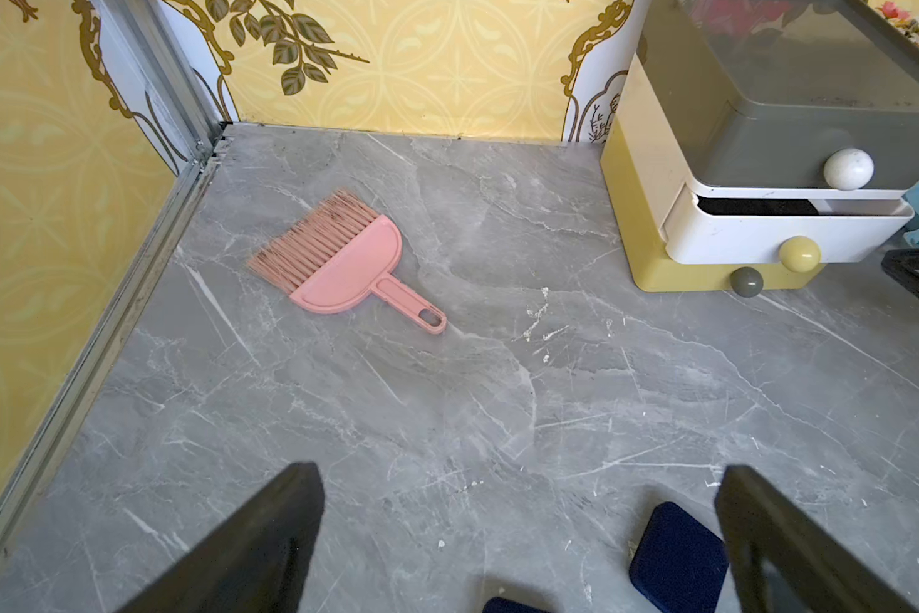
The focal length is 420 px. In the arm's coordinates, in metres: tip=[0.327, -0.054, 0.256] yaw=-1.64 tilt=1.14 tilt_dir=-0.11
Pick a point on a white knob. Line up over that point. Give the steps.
White knob: pixel (849, 165)
Going straight down, the gripper lands at: (474, 569)
Error right in the picture ≈ 0.251 m
Error up in the picture ≈ 0.213 m
Picture right, in the arm's axes = (cos(yaw), sin(yaw)) = (cos(-1.64), sin(-1.64)) = (-0.069, -0.998)
Picture up, in the arm's axes = (-sin(yaw), cos(yaw)) = (0.998, -0.069)
Move = error right × picture right + error up × picture up = 0.251 × (-0.069, -0.998) + 0.213 × (0.998, -0.069) = (0.195, -0.265) m
New position = tip + move = (0.327, -0.054) + (0.195, -0.265) = (0.522, -0.319) m
Length of the move = √(0.195² + (-0.265)²) = 0.329 m
Lined up before moving (within 0.02 m)? 0.329 ≥ 0.02, so no
